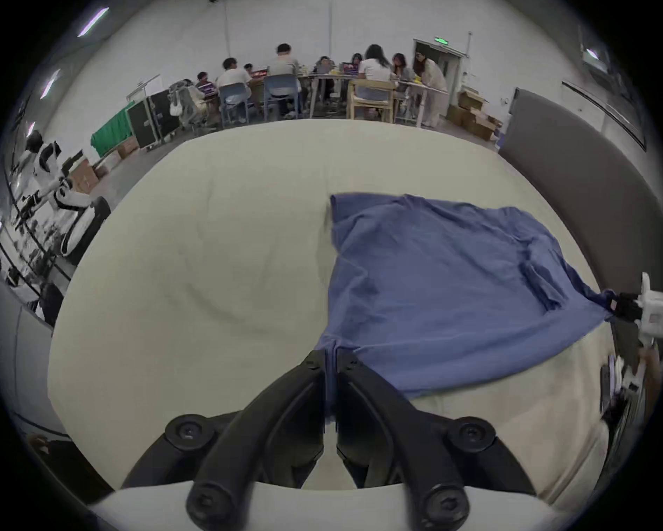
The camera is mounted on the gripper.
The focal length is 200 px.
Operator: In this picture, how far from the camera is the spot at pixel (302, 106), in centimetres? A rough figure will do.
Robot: 238 cm
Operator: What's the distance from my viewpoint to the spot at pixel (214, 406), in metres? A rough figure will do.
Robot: 0.18 m
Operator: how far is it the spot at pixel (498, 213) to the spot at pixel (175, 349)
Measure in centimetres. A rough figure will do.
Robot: 74 cm
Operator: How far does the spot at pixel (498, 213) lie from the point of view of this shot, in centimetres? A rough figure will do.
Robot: 39 cm
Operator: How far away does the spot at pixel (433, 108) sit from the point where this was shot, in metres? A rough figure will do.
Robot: 2.45 m
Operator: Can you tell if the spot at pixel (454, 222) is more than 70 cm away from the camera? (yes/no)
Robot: No
